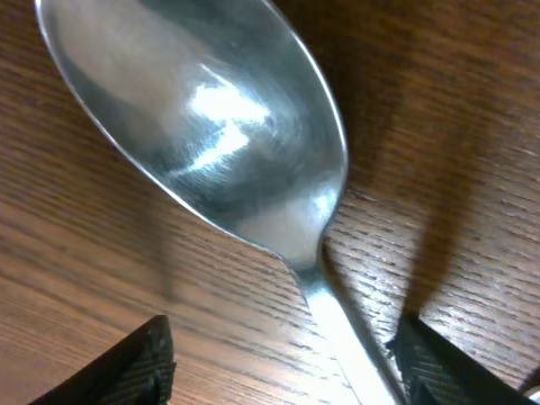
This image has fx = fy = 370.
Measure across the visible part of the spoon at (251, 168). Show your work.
True size ~ 3.9 cm
Endpoints: (201, 217), (330, 93)
Apparent size = sqrt((330 - 201)**2 + (217 - 93)**2) = 179 px
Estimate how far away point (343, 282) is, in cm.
9.1
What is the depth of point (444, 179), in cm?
7.6
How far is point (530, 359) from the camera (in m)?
0.092
